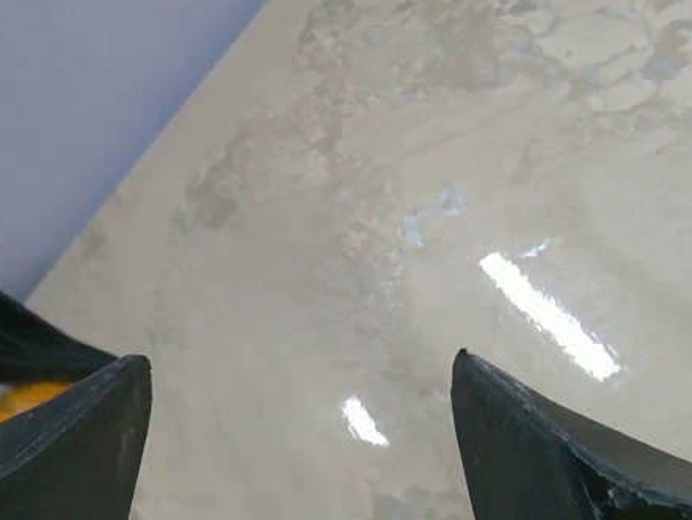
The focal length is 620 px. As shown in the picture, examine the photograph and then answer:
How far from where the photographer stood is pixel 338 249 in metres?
0.53

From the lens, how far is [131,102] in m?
0.71

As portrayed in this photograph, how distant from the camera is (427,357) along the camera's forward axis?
45.3cm

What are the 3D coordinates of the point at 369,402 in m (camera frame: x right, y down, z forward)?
(0.017, 0.108, 0.465)

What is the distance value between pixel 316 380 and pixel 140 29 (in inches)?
17.08

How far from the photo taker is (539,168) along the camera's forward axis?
0.46m

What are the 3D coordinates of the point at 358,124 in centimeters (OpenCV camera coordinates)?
(1.0, -12.0, 56.1)

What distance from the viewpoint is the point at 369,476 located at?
0.45m

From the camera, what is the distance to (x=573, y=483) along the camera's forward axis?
83mm

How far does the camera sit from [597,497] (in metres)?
0.08

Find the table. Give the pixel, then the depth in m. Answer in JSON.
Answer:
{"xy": [449, 140], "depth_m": 0.506}

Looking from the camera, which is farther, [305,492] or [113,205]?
[113,205]

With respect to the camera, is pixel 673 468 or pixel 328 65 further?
pixel 328 65

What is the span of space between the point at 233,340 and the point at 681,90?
1.295 feet

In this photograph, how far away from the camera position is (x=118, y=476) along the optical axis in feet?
0.39

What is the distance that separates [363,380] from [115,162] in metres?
0.46

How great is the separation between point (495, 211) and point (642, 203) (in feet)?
0.32

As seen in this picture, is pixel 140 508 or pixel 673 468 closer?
pixel 673 468
